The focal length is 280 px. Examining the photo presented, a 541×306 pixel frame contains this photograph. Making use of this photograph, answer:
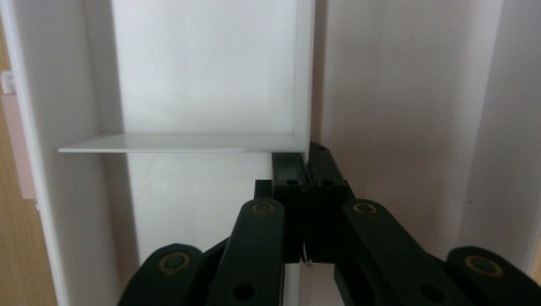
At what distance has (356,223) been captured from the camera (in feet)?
0.22

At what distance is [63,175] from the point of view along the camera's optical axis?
0.14 meters

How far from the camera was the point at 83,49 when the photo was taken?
6.24 inches

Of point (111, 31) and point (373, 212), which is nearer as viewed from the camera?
point (373, 212)

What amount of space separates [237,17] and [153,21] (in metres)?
0.05

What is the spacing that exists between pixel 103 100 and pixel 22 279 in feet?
0.60

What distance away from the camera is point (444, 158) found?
17.8 cm

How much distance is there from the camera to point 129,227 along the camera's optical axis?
18.5 cm

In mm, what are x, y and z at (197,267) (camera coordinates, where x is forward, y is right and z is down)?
(55, -14, 23)

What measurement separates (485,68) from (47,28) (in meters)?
0.23

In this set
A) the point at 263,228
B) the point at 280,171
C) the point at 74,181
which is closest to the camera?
the point at 263,228

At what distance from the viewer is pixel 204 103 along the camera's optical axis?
0.564 feet

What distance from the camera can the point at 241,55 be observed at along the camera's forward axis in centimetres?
16.6

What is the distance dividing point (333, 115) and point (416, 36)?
0.07 metres

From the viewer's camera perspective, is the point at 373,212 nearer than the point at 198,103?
Yes

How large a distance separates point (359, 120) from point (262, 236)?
13.0 cm

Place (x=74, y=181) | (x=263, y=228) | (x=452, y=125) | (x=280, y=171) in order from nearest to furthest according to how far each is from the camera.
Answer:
1. (x=263, y=228)
2. (x=280, y=171)
3. (x=74, y=181)
4. (x=452, y=125)

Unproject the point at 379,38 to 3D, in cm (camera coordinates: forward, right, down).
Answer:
(16.4, 6.5, -6.8)

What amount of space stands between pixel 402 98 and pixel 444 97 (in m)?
0.03

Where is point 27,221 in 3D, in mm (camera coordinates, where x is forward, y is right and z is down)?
(219, -193, 55)

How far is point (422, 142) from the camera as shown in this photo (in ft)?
0.58

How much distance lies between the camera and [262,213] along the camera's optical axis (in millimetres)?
72

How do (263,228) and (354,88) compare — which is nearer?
(263,228)
